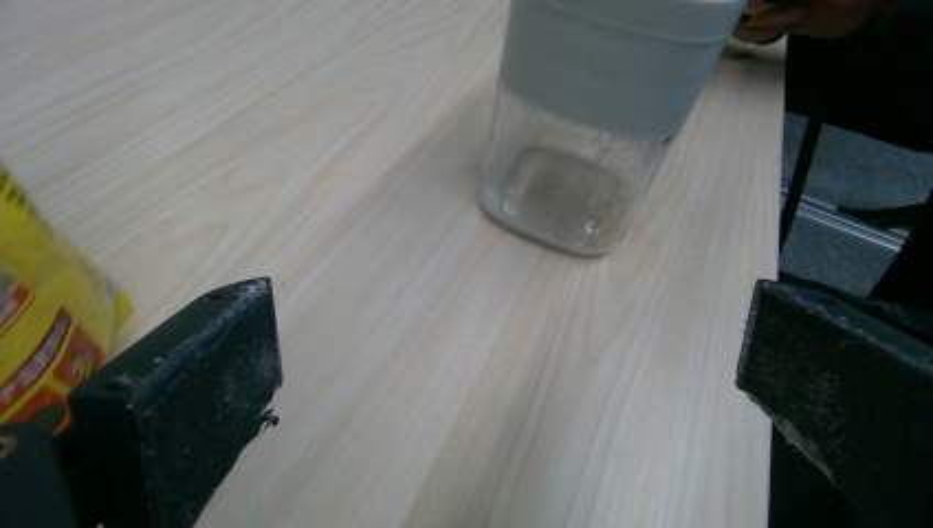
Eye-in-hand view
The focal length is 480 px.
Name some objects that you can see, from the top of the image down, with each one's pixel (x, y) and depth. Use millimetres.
- clear jar with gray lid: [593, 95], 167 mm
- yellow snack bag: [60, 315], 125 mm

